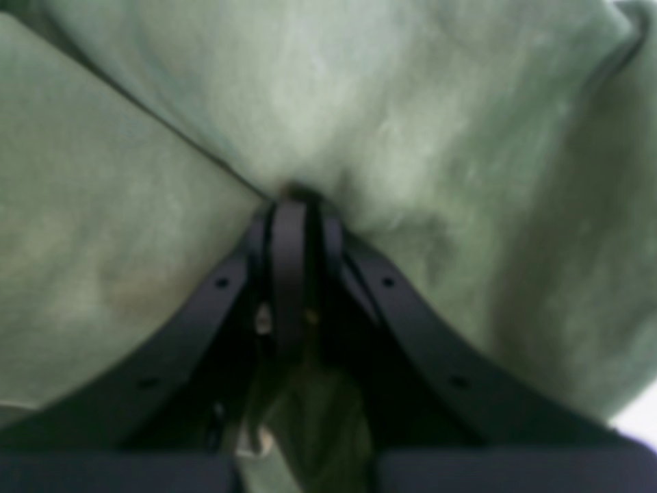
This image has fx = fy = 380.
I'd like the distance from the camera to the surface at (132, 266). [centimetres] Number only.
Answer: 11.1
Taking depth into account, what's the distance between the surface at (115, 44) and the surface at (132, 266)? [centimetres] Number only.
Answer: 6.3
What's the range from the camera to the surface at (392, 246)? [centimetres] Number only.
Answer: 11.6
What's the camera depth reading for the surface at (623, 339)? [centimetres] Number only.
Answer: 11.2
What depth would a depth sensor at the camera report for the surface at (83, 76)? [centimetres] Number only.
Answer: 10.0
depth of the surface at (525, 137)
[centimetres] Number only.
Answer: 11.3
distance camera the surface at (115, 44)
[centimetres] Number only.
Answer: 9.9
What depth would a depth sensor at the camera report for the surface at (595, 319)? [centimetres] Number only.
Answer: 11.3
